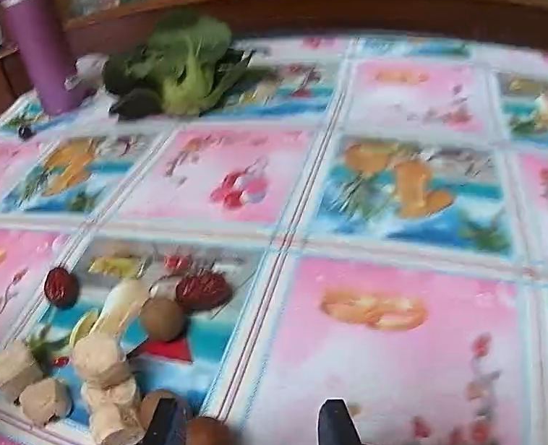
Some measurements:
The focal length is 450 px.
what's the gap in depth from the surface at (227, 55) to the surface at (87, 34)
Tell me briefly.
34.1 inches farther.
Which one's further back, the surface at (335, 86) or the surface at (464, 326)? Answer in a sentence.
The surface at (335, 86) is the farther one.
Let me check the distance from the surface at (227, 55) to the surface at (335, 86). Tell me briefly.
About 4.3 inches.
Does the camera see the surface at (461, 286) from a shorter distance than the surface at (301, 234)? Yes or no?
Yes
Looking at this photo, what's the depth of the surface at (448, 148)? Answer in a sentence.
The camera is 12.9 inches from the surface at (448, 148).
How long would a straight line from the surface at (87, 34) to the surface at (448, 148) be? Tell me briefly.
roughly 52.2 inches
